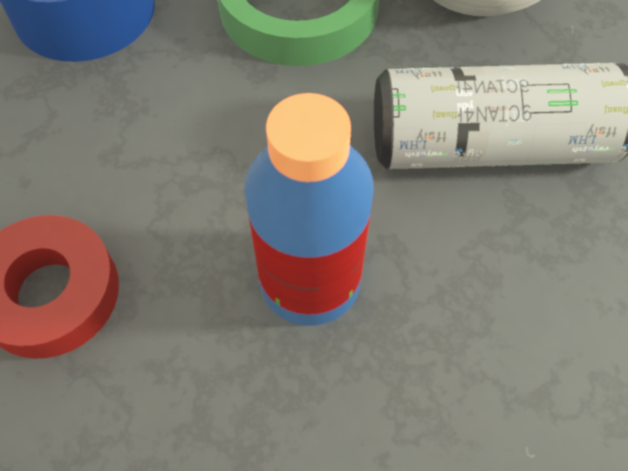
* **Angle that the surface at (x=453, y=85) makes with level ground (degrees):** 0
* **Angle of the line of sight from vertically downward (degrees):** 28
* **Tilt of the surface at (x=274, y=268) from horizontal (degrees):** 90
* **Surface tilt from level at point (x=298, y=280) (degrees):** 90
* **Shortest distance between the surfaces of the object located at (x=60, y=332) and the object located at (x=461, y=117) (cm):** 14.9
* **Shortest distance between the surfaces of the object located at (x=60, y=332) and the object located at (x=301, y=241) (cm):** 7.2
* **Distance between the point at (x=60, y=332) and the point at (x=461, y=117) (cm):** 22.1
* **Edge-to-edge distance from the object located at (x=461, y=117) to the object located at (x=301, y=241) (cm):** 4.3
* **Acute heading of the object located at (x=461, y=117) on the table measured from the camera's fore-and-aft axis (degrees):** 88
